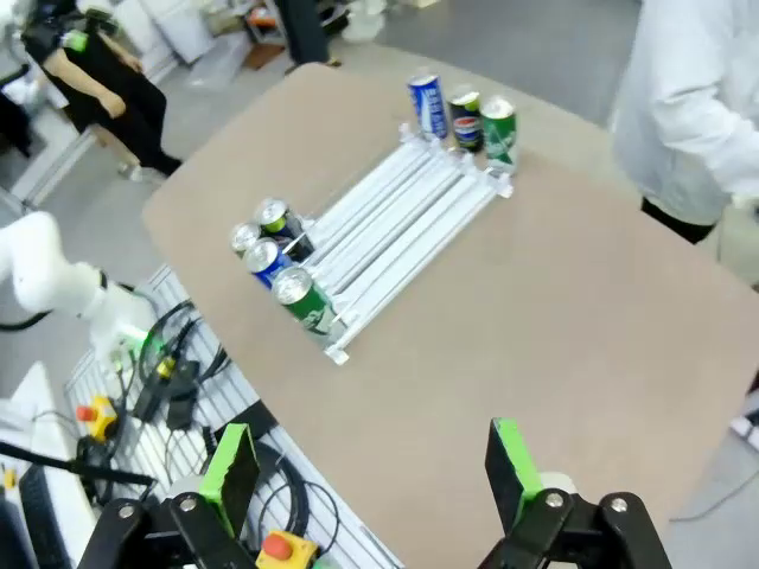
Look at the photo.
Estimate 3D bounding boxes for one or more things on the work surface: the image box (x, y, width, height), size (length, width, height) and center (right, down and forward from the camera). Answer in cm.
green soda can: [272, 267, 73, 77], [5.3, 4.6, 14.4], [-8.1, 3.8, 56.6] cm
green soda can: [481, 95, 37, 79], [4.7, 4.6, 13.2], [19.1, -22.1, 62.4] cm

